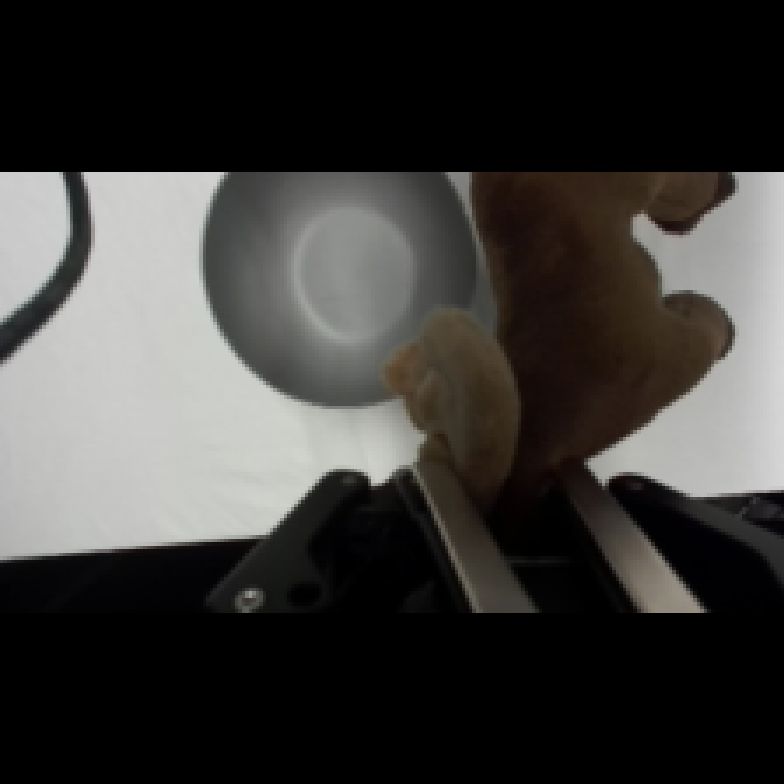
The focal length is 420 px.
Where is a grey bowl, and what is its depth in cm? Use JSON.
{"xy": [313, 278], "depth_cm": 32.0}
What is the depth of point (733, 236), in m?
0.279
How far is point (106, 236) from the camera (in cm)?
33.8
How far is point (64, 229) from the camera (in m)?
0.342
